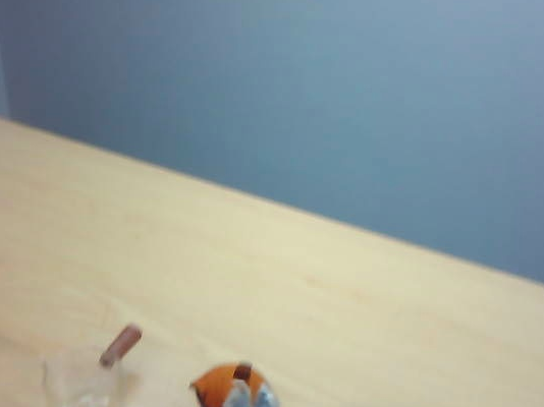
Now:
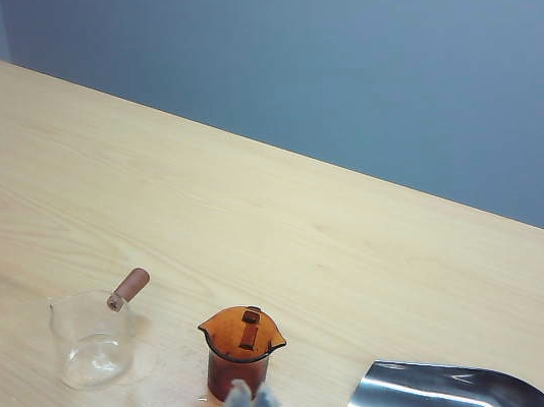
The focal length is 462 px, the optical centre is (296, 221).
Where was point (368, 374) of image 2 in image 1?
out of view
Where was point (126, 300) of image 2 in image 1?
[119, 357]
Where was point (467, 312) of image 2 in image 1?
[455, 365]
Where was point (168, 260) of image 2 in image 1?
[161, 315]
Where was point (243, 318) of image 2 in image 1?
[235, 375]
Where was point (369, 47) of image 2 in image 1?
[356, 104]
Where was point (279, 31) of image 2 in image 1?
[270, 89]
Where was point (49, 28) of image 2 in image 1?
[47, 86]
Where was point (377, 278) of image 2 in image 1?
[367, 331]
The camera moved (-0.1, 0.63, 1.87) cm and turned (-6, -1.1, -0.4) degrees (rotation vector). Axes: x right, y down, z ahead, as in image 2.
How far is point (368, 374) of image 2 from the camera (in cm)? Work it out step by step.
Same point in image 1: out of view, so can't triangulate
Depth by eye ≈ 41.2 cm
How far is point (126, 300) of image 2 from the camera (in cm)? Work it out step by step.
Same point in image 1: (119, 357)
Lens distortion: small
Without the rotation = (119, 357) rotated by (6, 1.1, 0.4) degrees = (133, 304)
Shift in x = 133 − 126 = 7 px, too small to triangulate
Depth by eye ≈ 41.6 cm
